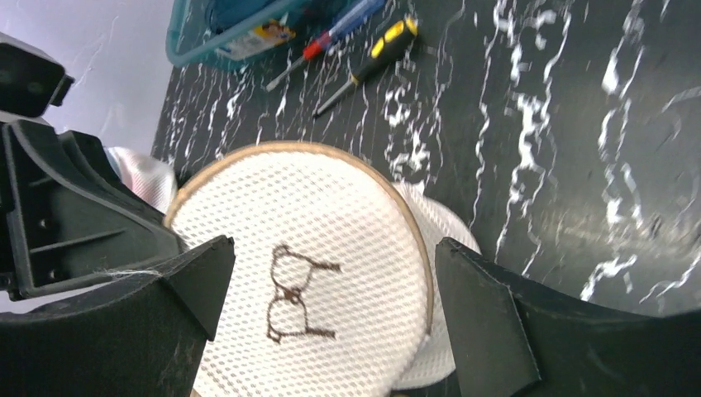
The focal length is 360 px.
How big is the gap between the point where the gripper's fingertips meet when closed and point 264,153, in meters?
0.071

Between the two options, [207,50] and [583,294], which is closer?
[583,294]

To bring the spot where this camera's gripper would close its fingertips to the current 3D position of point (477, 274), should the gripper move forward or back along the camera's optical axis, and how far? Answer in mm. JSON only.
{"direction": "back", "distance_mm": 48}

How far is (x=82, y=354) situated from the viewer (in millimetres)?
64

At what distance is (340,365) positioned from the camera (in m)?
0.190

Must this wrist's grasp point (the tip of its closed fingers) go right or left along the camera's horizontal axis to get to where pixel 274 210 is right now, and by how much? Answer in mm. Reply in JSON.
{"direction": "left", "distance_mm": 33}

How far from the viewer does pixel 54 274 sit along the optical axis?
0.197 m

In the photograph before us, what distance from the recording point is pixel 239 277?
19.6cm

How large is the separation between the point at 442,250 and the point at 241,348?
0.128 m

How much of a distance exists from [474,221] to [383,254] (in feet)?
0.474

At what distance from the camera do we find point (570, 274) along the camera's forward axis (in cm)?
25.2

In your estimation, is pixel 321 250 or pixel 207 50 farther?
pixel 207 50

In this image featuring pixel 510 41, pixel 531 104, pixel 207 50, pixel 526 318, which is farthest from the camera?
pixel 207 50

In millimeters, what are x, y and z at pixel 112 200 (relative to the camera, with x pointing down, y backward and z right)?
(-1, -202, -136)

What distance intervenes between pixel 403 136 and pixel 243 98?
30.8 cm

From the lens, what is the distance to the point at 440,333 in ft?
0.892

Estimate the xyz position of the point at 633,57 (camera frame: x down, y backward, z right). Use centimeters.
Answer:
(-10.4, -25.5, 20.4)

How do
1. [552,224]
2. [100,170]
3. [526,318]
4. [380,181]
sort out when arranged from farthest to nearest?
1. [552,224]
2. [100,170]
3. [380,181]
4. [526,318]

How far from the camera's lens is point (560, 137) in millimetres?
274

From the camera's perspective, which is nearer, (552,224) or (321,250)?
(321,250)

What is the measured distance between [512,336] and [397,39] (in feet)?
1.131

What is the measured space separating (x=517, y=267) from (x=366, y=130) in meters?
0.207

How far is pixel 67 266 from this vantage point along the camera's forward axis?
0.202 metres

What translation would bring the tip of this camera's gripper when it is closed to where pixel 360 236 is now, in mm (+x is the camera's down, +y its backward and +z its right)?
(1, -38, 13)

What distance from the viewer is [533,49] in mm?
300

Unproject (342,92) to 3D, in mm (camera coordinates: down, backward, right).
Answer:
(-129, -420, -10)

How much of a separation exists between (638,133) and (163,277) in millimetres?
298
